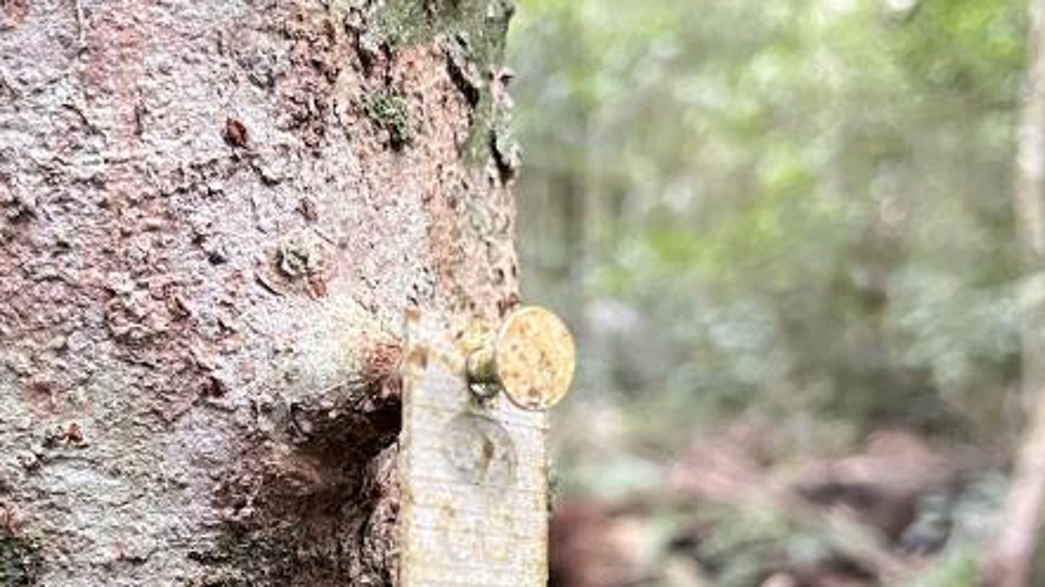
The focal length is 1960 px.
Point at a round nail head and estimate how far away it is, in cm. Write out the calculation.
Location: (535, 358)
Opposite edges: (533, 306), (537, 408)
Size in the image = sqrt((537 - 533)^2 + (408 - 306)^2) = 102 px
Physical size: about 1.1 cm
Distance from the camera = focal length * physical size / size in the image = 1960 * 1.1 / 102 = 21.1 cm
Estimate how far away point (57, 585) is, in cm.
21.5
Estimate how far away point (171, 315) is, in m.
0.215
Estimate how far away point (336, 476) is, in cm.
22.1
